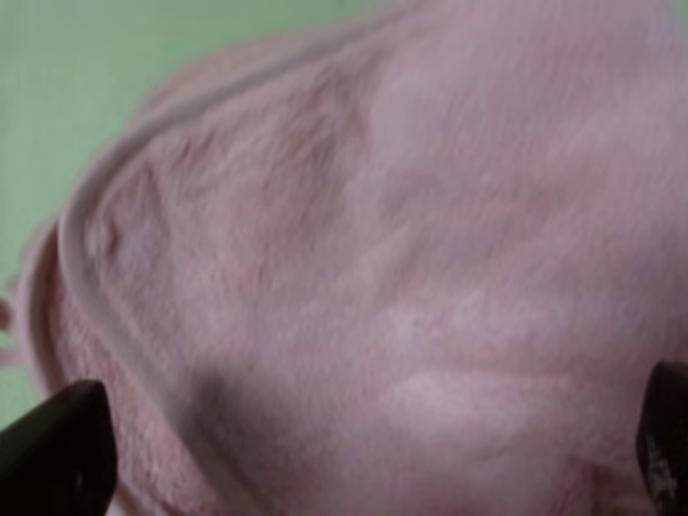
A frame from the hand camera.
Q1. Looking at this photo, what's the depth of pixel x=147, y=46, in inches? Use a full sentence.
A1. In camera coordinates, pixel x=147, y=46 has a depth of 8.2 in.

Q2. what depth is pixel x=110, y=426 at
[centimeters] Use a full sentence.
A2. The camera is separated from pixel x=110, y=426 by 12.5 cm.

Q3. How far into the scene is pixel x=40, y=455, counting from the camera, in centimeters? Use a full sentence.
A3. The range from the camera to pixel x=40, y=455 is 10.0 cm.

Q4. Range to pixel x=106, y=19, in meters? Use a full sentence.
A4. Pixel x=106, y=19 is at a depth of 0.208 m.

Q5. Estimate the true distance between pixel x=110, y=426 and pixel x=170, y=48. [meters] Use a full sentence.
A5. The vector from pixel x=110, y=426 to pixel x=170, y=48 has a length of 0.128 m.

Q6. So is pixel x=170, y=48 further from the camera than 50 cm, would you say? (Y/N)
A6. N

